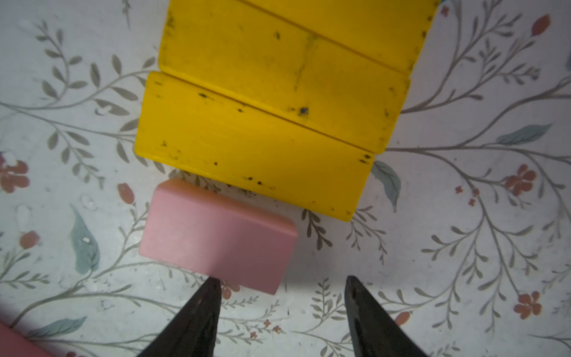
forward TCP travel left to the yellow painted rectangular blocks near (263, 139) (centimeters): 1.2
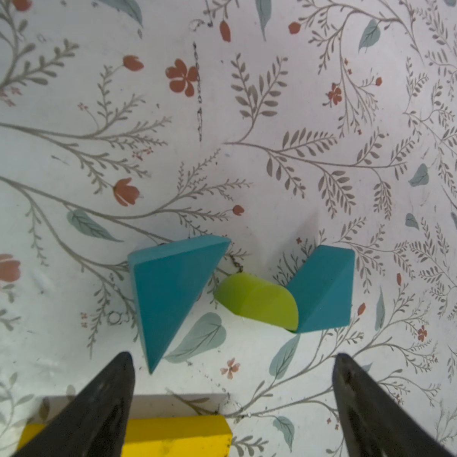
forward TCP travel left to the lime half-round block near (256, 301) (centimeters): 2.6
